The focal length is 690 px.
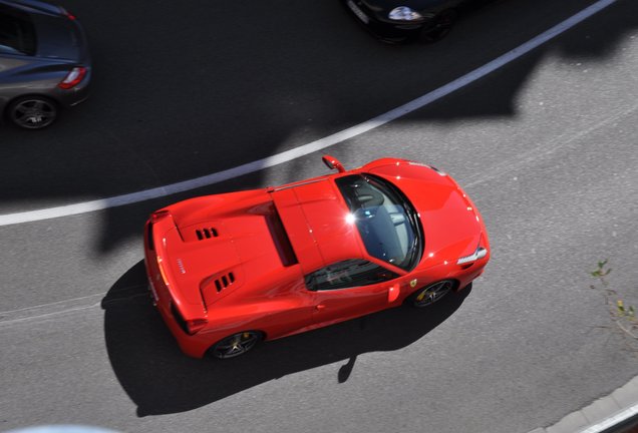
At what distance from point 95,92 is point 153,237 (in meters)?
3.11

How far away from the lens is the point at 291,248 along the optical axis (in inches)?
273

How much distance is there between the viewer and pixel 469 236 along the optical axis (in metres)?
7.58

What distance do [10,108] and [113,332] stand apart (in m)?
3.10

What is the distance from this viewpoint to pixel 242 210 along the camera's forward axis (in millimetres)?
7219

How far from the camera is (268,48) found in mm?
9914

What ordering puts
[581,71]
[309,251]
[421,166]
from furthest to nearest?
[581,71] → [421,166] → [309,251]

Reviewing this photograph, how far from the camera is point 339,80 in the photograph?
962 cm

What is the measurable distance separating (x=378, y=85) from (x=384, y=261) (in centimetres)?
347

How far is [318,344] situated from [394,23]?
4762 millimetres

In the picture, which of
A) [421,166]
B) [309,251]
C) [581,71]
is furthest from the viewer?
[581,71]

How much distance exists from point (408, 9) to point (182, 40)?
3.25 m

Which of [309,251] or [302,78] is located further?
[302,78]

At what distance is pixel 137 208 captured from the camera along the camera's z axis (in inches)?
325

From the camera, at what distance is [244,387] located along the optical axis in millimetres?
7168

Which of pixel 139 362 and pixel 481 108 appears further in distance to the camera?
pixel 481 108

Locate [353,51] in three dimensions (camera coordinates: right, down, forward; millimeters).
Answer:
(500, -2383, 9961)

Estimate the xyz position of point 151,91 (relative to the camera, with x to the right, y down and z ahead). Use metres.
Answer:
(-2.26, -1.69, 9.31)

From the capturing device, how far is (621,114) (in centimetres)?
954

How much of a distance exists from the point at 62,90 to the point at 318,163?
3.26 m

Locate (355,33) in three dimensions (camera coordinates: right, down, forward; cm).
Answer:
(54, -270, 1019)

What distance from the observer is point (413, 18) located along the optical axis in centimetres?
967

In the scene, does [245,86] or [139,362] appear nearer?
[139,362]
